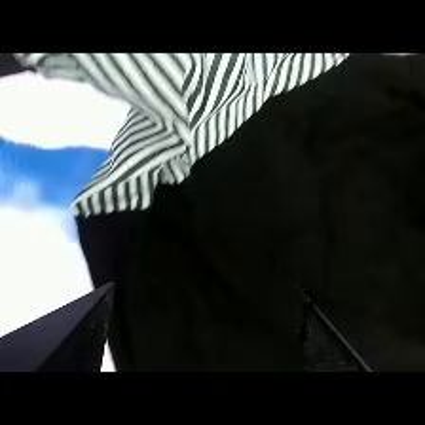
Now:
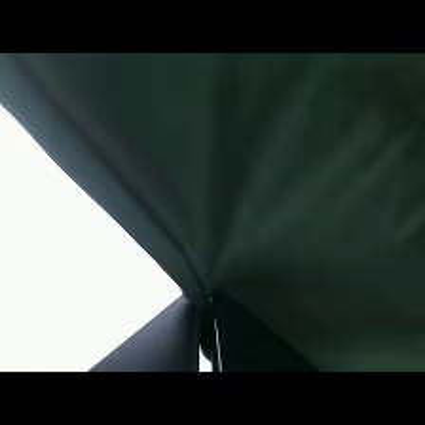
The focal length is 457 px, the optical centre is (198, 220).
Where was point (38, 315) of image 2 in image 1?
out of view
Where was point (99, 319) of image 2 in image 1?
out of view
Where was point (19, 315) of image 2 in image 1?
out of view
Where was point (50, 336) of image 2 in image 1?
out of view
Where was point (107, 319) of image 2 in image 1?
out of view
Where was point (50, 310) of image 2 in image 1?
out of view
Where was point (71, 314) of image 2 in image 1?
out of view
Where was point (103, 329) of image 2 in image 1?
out of view
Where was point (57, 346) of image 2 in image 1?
out of view
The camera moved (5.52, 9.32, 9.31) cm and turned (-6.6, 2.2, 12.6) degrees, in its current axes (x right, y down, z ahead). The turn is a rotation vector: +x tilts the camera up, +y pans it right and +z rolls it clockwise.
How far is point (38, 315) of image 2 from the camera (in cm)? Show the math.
Match in image 1: out of view, so can't triangulate
Depth by eye ≈ 27.4 cm
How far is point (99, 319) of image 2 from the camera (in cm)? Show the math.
Match in image 1: out of view, so can't triangulate
Depth by eye ≈ 29.4 cm
